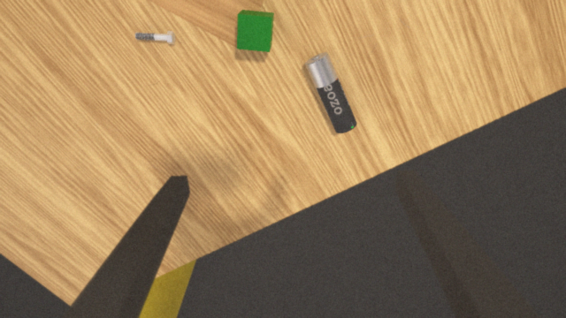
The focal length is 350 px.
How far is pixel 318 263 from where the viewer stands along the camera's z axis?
1295 mm

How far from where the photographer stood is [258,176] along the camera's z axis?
1.205 ft

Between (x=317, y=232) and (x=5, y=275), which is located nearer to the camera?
(x=317, y=232)

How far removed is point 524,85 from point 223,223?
0.326 meters

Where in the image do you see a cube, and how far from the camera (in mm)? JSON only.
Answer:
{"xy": [255, 30], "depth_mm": 270}

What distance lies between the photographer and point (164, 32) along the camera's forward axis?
0.299 m

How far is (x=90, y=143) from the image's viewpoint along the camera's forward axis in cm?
35.6

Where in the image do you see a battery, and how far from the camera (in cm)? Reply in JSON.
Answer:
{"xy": [331, 93], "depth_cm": 29.8}

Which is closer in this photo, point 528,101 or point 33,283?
point 528,101

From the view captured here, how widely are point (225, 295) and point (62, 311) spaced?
0.715 metres

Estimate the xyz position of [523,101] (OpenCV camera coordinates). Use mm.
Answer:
(217, -52, 317)

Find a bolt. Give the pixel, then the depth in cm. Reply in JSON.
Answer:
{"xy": [156, 36], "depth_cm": 29.4}

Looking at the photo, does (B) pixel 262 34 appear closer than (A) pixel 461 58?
Yes

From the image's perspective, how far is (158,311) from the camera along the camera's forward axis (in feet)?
1.730

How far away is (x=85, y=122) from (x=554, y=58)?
428 millimetres

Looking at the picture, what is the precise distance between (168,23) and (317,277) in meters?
1.201

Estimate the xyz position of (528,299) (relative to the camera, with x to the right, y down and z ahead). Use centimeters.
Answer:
(93.9, 54.0, 134.7)

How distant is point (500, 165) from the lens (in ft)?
3.493

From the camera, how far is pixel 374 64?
0.306 m

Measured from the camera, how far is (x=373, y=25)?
290mm
